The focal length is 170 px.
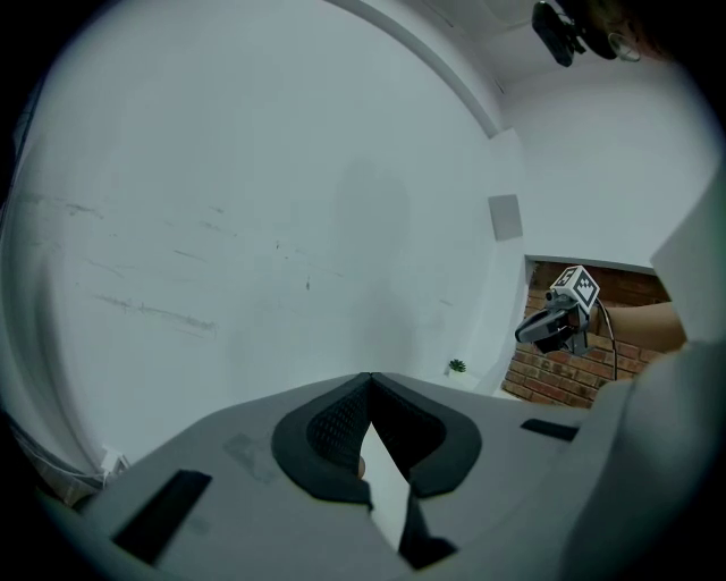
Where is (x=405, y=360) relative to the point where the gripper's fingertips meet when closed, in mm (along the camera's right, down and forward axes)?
(118, 163, 397)

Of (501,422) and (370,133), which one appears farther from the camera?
(370,133)

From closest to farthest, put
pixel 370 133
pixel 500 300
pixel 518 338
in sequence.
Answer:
pixel 518 338 → pixel 370 133 → pixel 500 300

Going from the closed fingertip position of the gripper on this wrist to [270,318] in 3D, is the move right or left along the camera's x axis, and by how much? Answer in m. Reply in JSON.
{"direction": "left", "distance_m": 0.186}

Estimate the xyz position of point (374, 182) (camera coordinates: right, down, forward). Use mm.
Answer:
(23, -259, 367)

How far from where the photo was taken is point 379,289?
0.418 m

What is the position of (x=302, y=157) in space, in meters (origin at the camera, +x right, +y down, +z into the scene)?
(-0.124, -0.265, 0.277)

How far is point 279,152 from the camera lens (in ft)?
0.831

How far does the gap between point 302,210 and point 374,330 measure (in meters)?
0.321

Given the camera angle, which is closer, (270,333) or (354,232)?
(270,333)

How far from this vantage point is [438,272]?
20.87 inches

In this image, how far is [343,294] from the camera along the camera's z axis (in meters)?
0.370

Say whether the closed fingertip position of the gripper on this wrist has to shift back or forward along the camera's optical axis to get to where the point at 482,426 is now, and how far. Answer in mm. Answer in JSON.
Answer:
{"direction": "back", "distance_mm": 69}

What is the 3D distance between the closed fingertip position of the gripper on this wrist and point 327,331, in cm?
27.0

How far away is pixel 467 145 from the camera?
56.5 cm

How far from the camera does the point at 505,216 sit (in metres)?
0.647

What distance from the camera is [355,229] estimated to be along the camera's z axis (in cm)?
36.2

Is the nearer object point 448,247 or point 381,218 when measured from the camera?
point 381,218

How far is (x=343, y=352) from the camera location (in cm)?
38.9

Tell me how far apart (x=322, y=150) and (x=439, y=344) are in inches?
26.78

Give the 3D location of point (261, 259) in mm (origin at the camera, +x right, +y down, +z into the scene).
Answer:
(-185, -57, 276)

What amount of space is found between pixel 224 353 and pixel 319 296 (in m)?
0.216

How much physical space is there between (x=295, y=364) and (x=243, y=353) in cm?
10.8

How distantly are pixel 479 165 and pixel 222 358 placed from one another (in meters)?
1.156

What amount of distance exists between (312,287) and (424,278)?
0.331 metres

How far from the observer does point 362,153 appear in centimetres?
33.8

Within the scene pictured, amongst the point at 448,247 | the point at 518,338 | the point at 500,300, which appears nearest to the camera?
the point at 518,338
